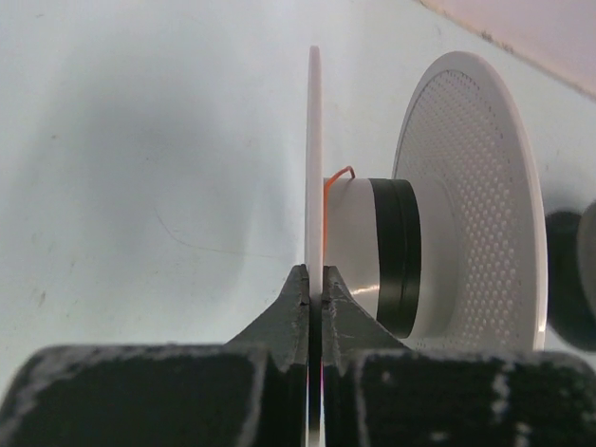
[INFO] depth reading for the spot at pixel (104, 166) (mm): 347
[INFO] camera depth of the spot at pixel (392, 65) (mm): 502
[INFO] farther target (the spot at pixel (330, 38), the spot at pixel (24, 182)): spot at pixel (330, 38)
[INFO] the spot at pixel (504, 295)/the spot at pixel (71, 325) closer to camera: spot at pixel (504, 295)
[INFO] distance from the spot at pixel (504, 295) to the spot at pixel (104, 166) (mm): 322
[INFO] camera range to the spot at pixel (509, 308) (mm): 126
